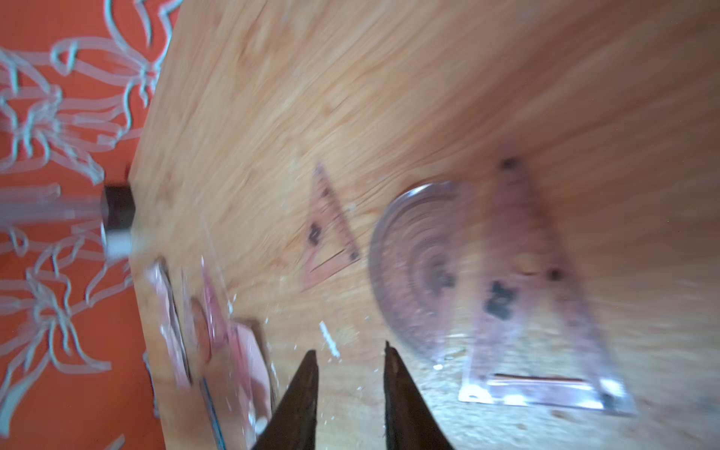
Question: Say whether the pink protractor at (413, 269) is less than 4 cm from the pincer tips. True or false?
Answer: False.

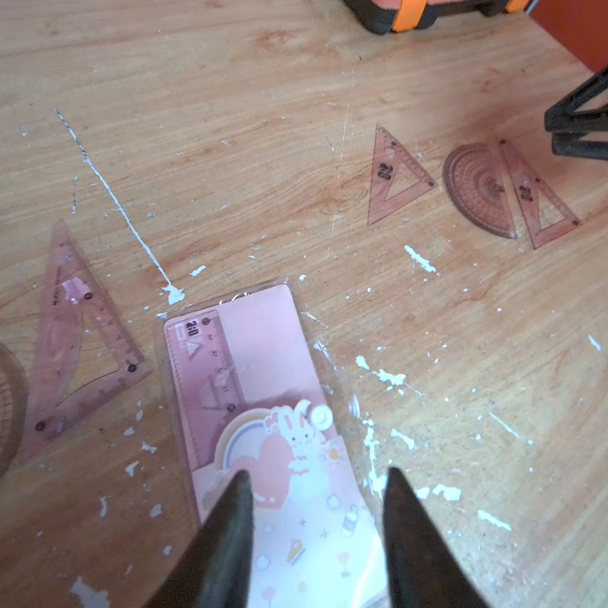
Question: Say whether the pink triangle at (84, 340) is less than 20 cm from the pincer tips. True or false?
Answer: True.

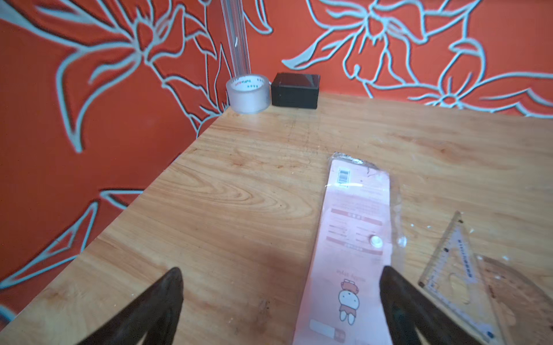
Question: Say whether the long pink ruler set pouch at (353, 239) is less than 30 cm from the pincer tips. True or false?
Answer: True.

